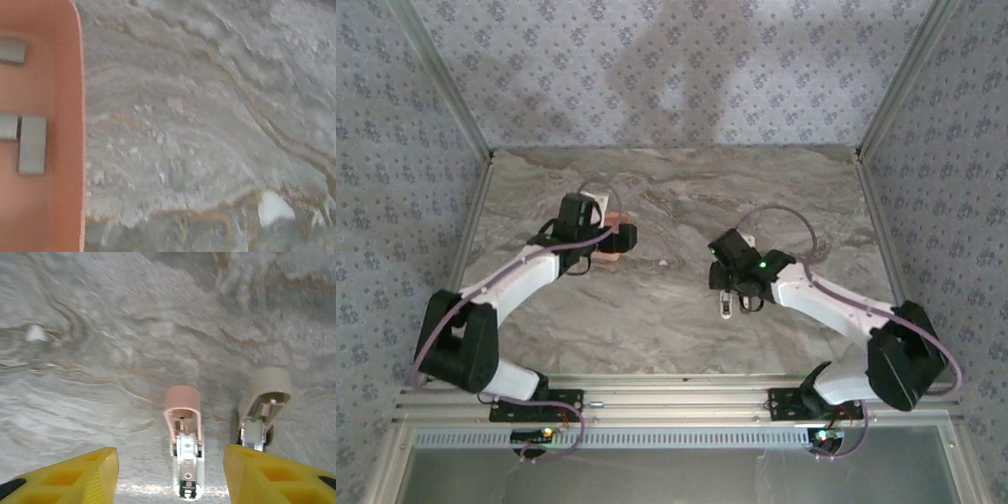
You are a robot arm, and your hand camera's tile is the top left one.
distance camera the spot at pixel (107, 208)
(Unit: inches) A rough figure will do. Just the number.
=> 8
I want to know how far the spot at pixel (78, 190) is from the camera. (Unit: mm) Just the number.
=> 170
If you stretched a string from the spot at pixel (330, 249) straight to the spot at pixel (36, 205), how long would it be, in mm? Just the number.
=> 159
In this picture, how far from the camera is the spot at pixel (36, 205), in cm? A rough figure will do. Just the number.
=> 20
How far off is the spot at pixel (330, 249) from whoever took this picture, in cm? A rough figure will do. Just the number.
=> 25
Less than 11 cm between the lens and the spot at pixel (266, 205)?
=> no
